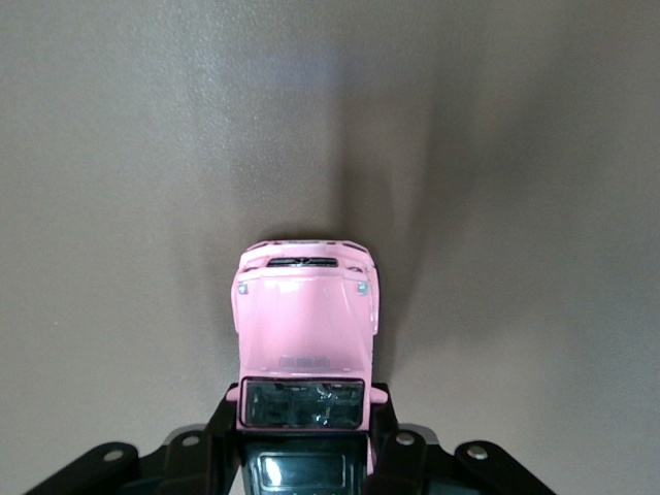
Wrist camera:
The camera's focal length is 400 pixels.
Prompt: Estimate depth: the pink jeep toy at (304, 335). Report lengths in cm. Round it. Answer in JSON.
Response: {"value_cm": 13}

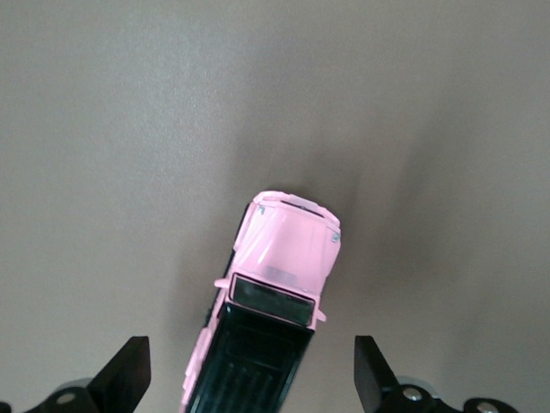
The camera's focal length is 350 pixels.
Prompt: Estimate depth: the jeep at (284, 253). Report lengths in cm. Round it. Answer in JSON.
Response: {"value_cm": 17}

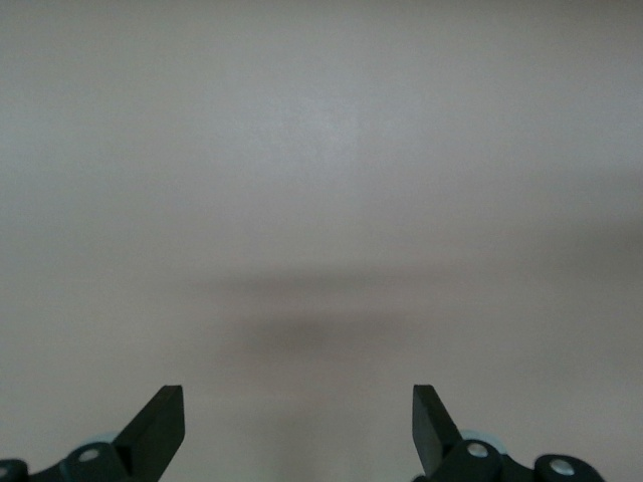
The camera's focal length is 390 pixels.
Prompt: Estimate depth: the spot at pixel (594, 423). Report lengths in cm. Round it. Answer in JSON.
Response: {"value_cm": 64}

